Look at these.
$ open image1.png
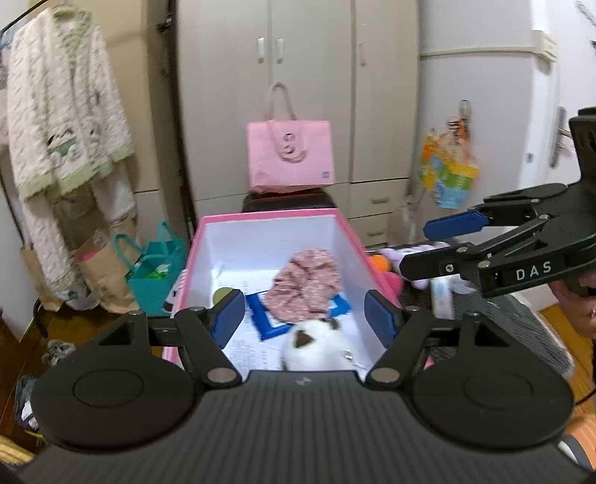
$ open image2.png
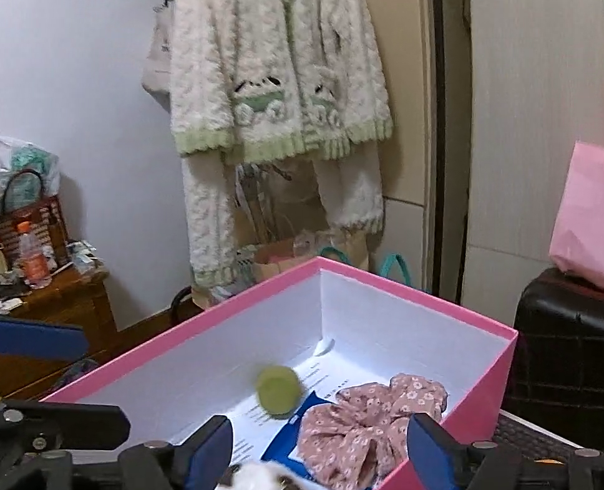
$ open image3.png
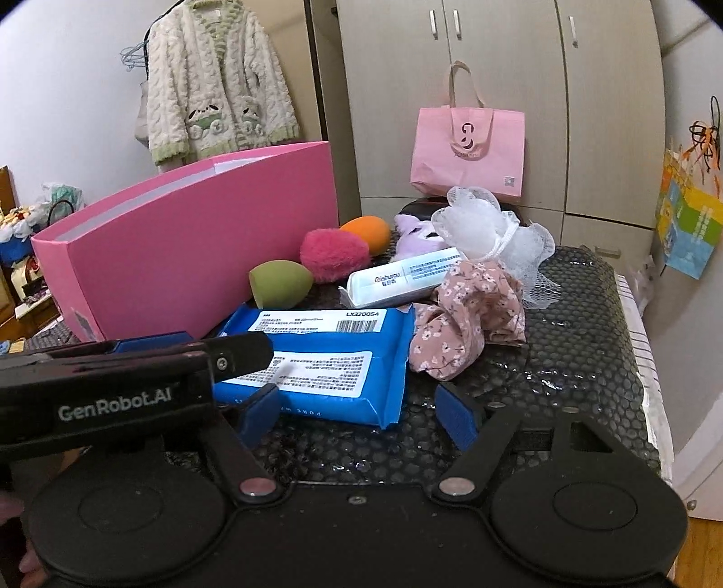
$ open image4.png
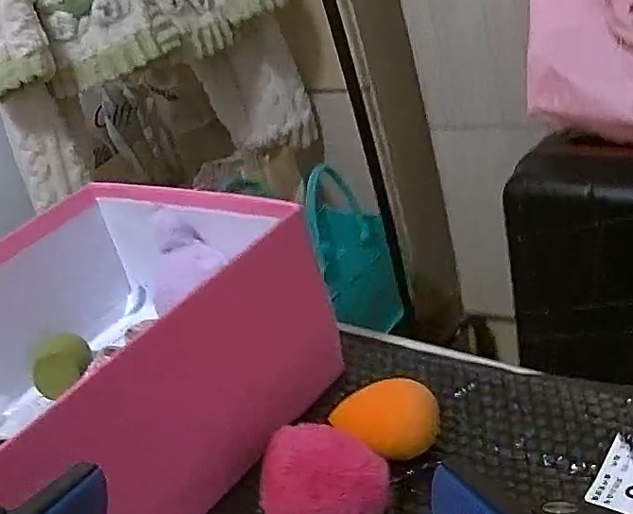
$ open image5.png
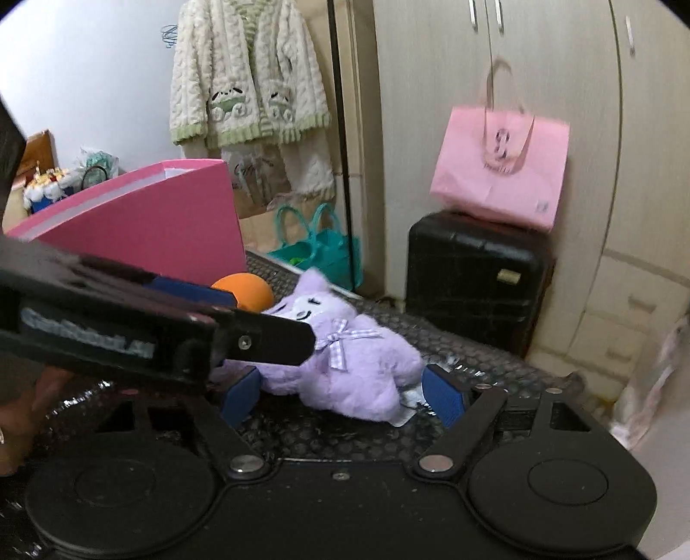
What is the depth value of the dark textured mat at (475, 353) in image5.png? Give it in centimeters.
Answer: 17.3 centimeters
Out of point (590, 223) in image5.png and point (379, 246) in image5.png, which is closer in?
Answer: point (590, 223) in image5.png
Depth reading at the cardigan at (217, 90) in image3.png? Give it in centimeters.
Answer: 84.8 centimeters
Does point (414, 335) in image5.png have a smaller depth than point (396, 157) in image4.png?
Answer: yes
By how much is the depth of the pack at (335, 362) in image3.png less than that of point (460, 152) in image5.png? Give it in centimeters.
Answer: 50.4 centimeters
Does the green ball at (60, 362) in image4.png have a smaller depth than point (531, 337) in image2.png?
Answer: yes
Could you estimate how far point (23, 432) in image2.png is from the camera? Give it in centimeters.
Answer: 12.4 centimeters
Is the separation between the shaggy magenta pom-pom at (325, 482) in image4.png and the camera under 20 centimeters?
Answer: no
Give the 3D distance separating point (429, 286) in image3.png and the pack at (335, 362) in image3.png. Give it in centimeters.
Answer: 7.6 centimeters
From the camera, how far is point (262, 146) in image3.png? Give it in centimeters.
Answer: 107.8 centimeters
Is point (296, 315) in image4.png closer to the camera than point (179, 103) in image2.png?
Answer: yes
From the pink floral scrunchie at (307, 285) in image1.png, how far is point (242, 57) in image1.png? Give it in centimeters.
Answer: 91.8 centimeters
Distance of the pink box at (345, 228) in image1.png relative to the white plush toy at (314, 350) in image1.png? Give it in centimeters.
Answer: 18.7 centimeters
